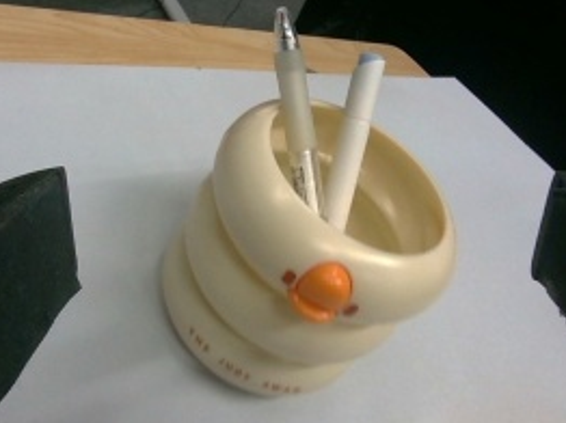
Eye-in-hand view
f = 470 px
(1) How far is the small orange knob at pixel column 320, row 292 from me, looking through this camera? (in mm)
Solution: 145 millimeters
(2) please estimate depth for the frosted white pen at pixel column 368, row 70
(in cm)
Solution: 18.5 centimeters
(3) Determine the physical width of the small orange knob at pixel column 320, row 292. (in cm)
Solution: 2.1 centimeters
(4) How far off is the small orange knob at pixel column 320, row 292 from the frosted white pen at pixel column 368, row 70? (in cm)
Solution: 9.0 centimeters
